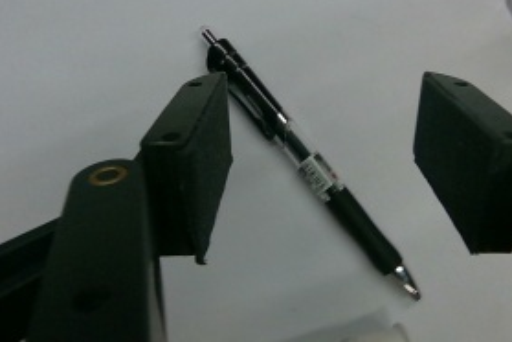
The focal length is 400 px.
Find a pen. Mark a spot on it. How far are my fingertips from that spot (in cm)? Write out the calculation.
Where the fingertips would meet: at (332, 128), depth: about 11.2 cm
Pen: at (250, 92), depth: about 17.8 cm
Forward = object depth - fingertip depth = 17.8 - 11.2 = 6.6 cm
Right of the fingertips: about -3.1 cm
Down from the fingertips: about -1.5 cm
Straight-line distance = sqrt(forward^2 + right^2 + down^2) = sqrt(6.6^2 + (-3.1)^2 + (-1.5)^2) = 7.4 cm
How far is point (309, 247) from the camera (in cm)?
16.9
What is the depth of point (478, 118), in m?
0.08
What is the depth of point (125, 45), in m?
0.18
